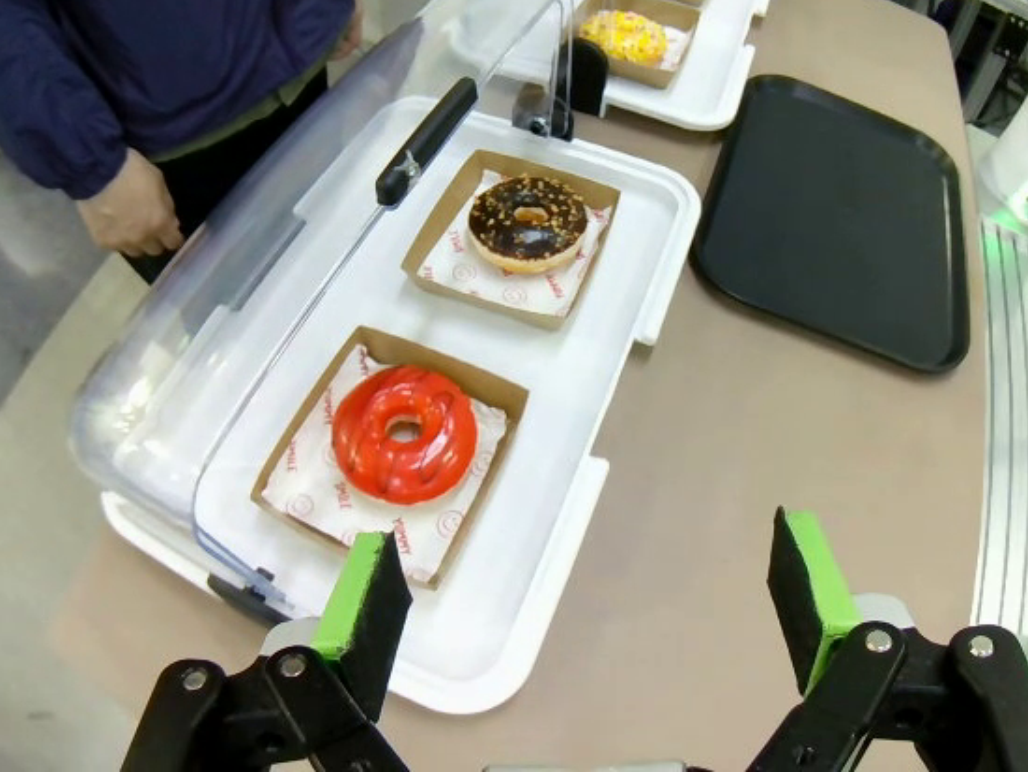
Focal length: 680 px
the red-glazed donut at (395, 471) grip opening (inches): 3.5
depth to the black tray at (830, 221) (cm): 58.9
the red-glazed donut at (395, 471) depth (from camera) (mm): 395
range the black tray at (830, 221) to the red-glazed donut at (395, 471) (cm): 45.1
